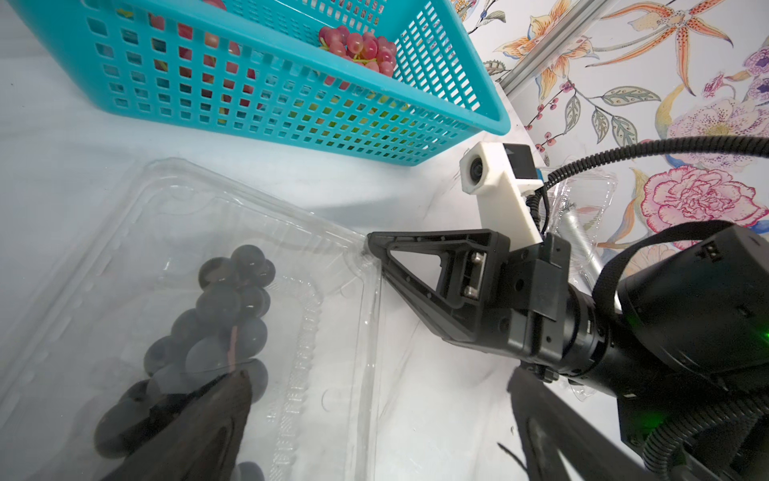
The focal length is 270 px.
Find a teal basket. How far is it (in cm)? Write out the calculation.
Pixel: (291, 124)
Edge pixels: (75, 83), (493, 83)
Size in pixels = 493 - 75 = 418 px
True size ~ 31.9 cm
Depth = focal length * true size / size in pixels = 270 * 31.9 / 418 = 20.6 cm
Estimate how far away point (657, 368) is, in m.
0.147
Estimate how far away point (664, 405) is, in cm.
14.2
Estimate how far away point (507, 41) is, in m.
0.575
